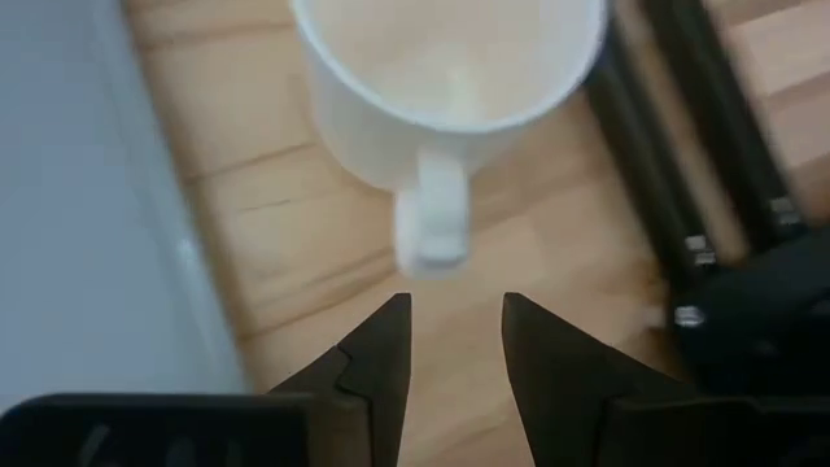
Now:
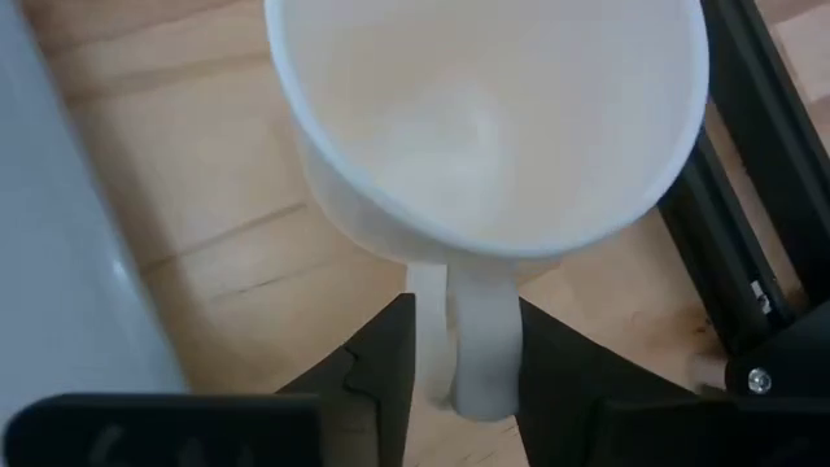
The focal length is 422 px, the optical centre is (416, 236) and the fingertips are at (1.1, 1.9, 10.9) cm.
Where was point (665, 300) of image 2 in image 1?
[619, 251]
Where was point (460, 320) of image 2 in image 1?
[422, 190]
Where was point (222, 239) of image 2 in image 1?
[245, 165]
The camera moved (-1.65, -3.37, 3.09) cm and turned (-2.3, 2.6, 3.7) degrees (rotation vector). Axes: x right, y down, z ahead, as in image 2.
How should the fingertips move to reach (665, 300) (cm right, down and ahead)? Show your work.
In image 1: (619, 251)
Lens distortion: small
Without the rotation = (619, 251) rotated by (2.3, -2.6, -3.7) degrees = (596, 222)
Shift in y = 222 − 300 = -78 px
Pixels from centre = 222 − 236 = -14 px
Depth = (focal length × move down − pixels from centre × move ahead) / shift = (422 × (-3.37) − (-14) × 3.09) / (-78) = (-1422.14 − (-43.26)) / (-78) = -1378.88 / (-78) = 17.7 cm
Right of the camera ≈ 10.6 cm
Down from the camera ≈ 2.7 cm
From the fingertips = (right, down, depth) − fingertips = (10.6, 2.7, 17.7) − (1.1, 1.9, 10.9) = (9.5, 0.8, 6.8) cm
Between the fingers? no
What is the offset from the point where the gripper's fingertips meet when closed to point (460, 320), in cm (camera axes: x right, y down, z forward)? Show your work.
In image 1: (422, 190)
Lens distortion: small
Without the rotation = (422, 190) rotated by (2.3, -2.6, -3.7) degrees = (399, 173)
Shift in y = 173 − 320 = -147 px
Pixels from centre = 173 − 236 = -63 px
Depth = (focal length × move down − pixels from centre × move ahead) / shift = (422 × (-3.37) − (-63) × 3.09) / (-147) = (-1422.14 − (-194.67)) / (-147) = -1227.47 / (-147) = 8.4 cm
Right of the camera = (x − centre x) × depth / focal length = (460 − 416) × 8.4 / 422 = 0.9 cm
Down from the camera = (y − centre y) × depth / focal length = (320 − 236) × 8.4 / 422 = 1.7 cm
From the fingertips = (right, down, depth) − fingertips = (0.9, 1.7, 8.4) − (1.1, 1.9, 10.9) = (-0.2, -0.2, -2.5) cm
Between the fingers? maybe
